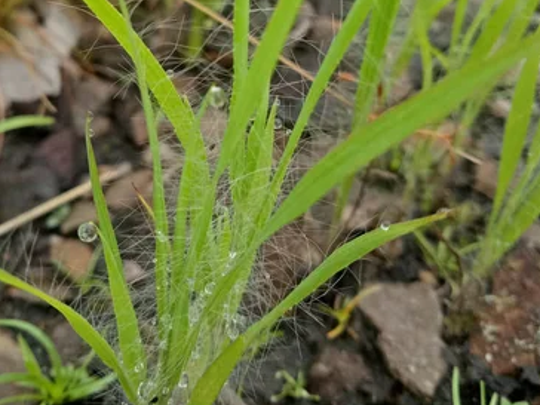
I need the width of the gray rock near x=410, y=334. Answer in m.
Around 0.016 meters across.
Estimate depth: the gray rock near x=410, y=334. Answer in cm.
25.1 centimeters.
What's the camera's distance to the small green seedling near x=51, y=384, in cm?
The depth is 23.2 centimeters.
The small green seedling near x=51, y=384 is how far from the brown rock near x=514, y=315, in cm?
Around 11.0 centimeters.
